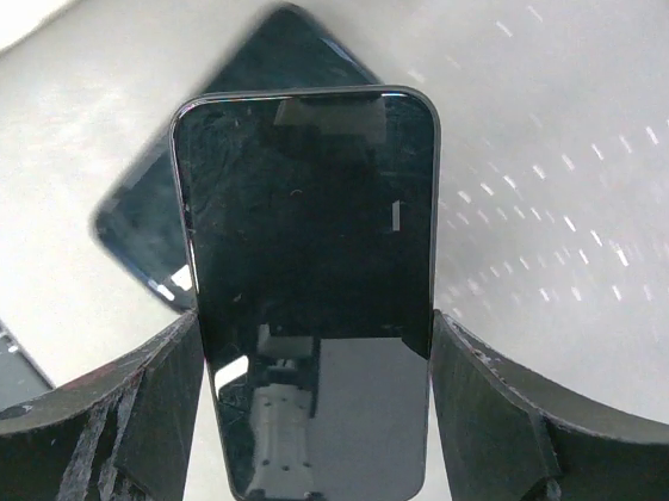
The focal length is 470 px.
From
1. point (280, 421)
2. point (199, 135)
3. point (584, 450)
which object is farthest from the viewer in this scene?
point (280, 421)

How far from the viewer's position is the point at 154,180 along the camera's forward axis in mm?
228

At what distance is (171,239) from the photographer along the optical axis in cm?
22.9

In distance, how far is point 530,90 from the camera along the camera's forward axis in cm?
23.3

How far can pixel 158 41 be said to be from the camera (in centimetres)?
23.3

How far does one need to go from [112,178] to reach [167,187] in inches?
1.36

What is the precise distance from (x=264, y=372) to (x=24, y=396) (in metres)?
0.182

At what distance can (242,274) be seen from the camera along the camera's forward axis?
0.134m

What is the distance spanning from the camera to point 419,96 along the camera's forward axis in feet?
0.395

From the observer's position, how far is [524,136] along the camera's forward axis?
0.235 meters

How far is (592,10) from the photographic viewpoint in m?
0.230

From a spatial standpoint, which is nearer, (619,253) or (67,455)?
(67,455)

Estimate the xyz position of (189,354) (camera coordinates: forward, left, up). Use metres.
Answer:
(0.123, 0.039, -0.028)

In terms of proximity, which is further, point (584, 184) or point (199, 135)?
point (584, 184)

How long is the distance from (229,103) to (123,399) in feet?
0.245

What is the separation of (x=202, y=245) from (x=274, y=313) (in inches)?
1.13

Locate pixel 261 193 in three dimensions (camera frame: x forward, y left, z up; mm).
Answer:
(126, 20, 15)

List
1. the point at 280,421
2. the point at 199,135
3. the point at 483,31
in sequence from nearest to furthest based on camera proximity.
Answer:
the point at 199,135 < the point at 280,421 < the point at 483,31

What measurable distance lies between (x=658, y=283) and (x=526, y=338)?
7.4 cm

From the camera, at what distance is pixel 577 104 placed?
23.4 centimetres

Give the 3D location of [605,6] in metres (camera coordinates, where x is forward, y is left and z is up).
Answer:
(0.230, -0.133, 0.120)

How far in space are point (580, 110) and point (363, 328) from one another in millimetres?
175

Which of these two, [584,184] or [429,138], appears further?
[584,184]
